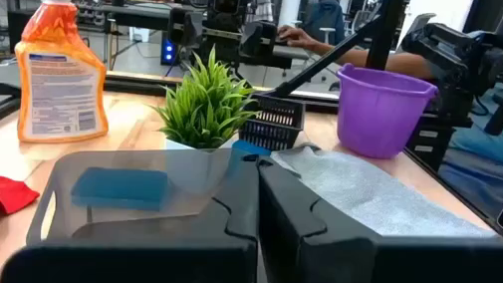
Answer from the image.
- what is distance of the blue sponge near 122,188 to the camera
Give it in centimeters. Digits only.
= 32.7
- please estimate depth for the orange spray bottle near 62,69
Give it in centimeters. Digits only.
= 45.5
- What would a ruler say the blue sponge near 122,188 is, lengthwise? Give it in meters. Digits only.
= 0.091
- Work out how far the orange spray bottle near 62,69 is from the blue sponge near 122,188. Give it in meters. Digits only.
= 0.228
